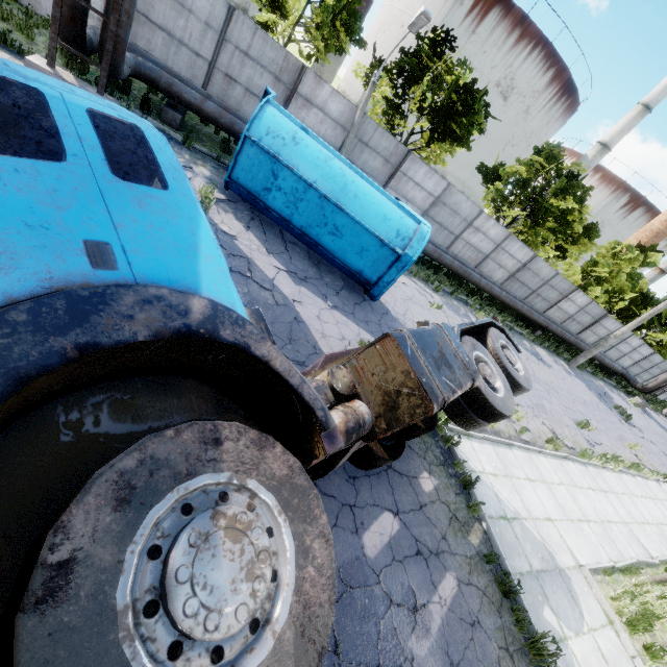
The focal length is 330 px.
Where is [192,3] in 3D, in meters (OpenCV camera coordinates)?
(-4.71, -11.01, 11.13)

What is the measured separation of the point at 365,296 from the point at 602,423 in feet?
52.6

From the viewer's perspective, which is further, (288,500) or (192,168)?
(192,168)

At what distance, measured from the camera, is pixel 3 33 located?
833 centimetres

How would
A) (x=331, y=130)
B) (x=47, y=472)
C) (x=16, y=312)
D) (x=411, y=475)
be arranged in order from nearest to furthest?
(x=16, y=312)
(x=47, y=472)
(x=411, y=475)
(x=331, y=130)

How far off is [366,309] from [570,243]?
22.9 m

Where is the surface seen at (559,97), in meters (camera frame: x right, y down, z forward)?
(49.56, -51.85, 73.25)

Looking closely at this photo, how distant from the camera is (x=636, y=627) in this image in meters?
7.11

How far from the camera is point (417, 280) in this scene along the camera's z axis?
1557 centimetres

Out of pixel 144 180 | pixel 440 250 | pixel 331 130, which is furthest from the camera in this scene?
pixel 440 250

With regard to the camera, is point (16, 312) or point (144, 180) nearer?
point (16, 312)

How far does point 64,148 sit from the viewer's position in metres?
1.83

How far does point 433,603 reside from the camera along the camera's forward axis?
16.2ft

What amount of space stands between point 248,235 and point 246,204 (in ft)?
5.24

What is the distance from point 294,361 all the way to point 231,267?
2.68 meters

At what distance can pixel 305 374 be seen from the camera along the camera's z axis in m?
3.24

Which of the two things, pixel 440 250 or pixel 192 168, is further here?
pixel 440 250

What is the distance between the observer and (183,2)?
11.1 meters

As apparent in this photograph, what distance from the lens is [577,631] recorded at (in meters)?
6.31

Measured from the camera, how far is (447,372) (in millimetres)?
3277

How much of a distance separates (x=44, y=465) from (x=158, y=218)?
140 cm

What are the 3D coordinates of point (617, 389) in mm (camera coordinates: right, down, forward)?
(23950, 4702, 28125)

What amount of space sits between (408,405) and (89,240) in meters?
2.53
